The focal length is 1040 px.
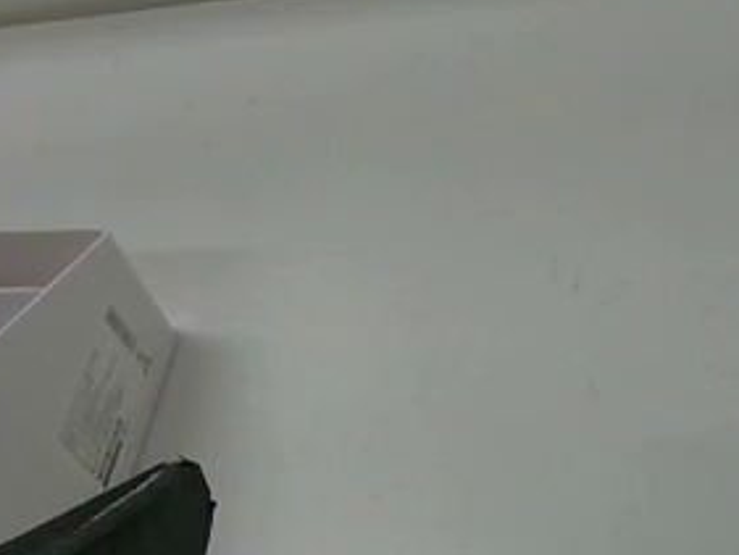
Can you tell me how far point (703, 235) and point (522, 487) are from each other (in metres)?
0.14

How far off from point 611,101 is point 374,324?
0.540ft

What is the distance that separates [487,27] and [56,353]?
293mm

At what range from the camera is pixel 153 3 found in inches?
25.57

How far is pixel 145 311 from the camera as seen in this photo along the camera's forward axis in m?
0.45

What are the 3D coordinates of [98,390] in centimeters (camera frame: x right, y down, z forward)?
(-10.3, 4.4, 41.5)

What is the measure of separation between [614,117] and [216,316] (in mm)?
210

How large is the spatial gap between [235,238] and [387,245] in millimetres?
78

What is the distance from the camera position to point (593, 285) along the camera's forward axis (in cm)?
43.9

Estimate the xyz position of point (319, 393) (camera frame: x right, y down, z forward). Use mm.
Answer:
(-20, 49, 442)

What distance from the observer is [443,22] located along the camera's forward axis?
0.57 meters

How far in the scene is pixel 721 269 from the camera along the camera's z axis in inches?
16.77

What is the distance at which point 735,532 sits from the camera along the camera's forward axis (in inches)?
13.96

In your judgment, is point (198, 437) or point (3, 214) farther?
point (3, 214)

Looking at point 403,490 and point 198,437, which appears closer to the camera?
point 403,490

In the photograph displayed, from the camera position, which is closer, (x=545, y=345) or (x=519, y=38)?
(x=545, y=345)

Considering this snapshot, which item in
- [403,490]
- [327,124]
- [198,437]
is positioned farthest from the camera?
[327,124]

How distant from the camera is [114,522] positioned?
12.2 cm

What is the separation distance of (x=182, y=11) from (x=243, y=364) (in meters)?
0.27

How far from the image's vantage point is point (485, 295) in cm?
45.1

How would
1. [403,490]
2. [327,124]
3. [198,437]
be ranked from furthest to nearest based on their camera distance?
[327,124] > [198,437] > [403,490]

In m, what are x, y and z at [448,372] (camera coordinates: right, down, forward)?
(0.033, 0.040, 0.431)

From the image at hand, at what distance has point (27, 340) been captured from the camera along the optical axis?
37.4 cm
